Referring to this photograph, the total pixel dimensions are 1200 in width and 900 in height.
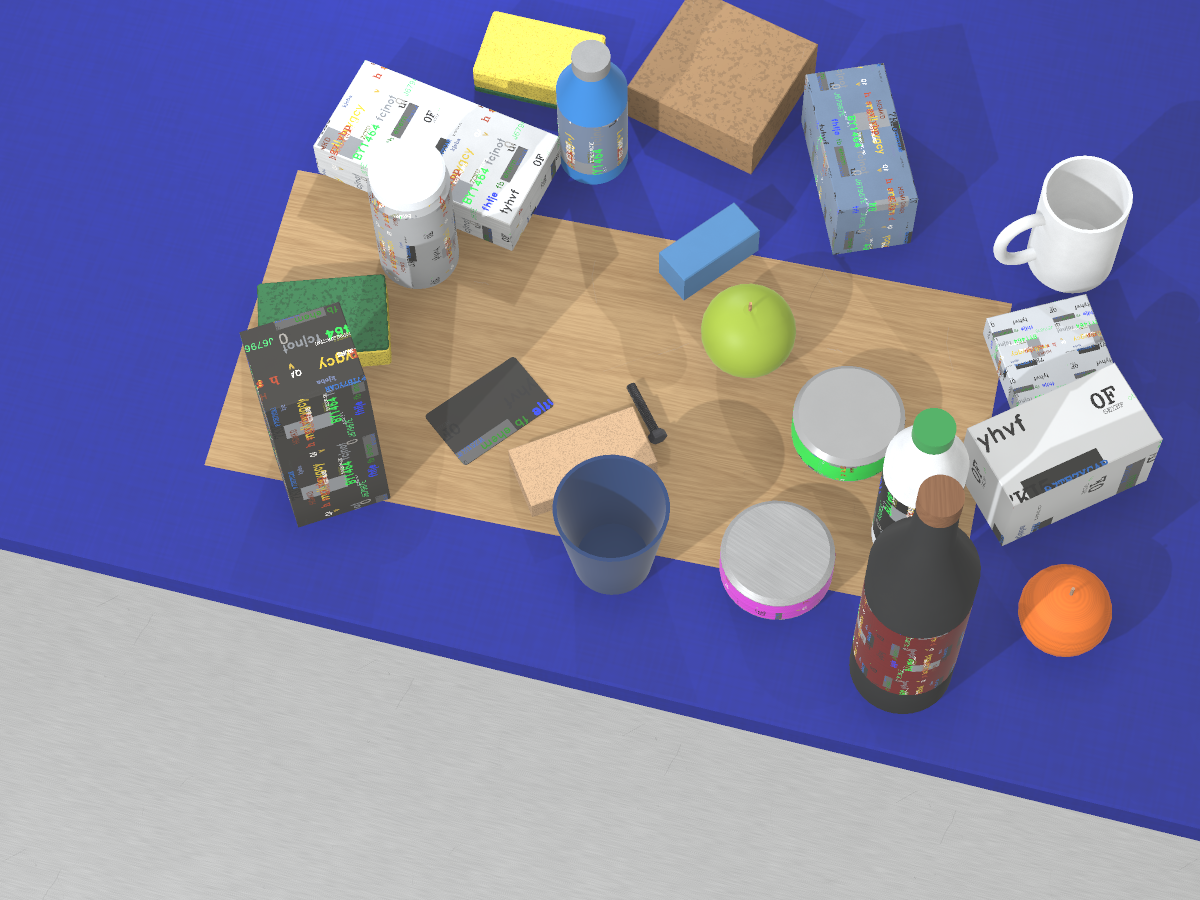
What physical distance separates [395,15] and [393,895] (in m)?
0.984

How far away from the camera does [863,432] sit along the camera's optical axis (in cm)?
203.2

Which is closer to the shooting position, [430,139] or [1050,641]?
[1050,641]

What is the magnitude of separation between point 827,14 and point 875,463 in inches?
16.79

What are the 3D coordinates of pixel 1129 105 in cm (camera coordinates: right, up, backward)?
(43.1, 28.0, -219.5)

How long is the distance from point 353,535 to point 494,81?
0.405 metres

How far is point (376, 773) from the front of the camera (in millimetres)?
2840

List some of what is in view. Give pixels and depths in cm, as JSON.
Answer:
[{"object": "can", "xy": [777, 560], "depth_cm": 198.8}, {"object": "cup", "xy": [611, 521], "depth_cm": 203.3}]

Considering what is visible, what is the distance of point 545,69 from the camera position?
2183 millimetres

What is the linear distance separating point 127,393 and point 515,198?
13.32 inches

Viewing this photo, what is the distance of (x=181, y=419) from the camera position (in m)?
2.084

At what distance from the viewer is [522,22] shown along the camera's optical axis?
2.203 metres

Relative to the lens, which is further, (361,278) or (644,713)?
(644,713)

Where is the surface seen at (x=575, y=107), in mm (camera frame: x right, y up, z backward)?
(-19, 264, -2079)

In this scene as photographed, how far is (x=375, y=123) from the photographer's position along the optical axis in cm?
214.8

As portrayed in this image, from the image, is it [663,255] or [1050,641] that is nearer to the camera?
[1050,641]

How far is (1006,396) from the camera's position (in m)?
2.080

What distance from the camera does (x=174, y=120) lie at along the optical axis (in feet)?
7.224
